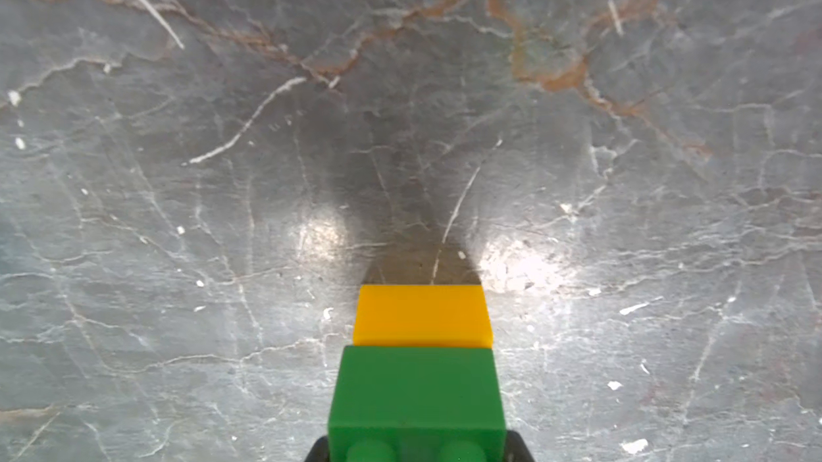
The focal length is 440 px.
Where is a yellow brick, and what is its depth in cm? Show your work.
Location: (423, 314)
Edges: (356, 316), (489, 316)
Span in pixels = 489 − 356 = 133 px
Real span ≈ 3.0 cm
Distance = focal length × real span / span in pixels = 440 × 3.0 / 133 = 9.9 cm
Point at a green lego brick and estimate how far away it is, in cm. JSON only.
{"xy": [418, 404], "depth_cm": 8.0}
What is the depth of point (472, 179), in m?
0.102
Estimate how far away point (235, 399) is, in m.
0.131
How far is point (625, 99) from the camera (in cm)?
9.5
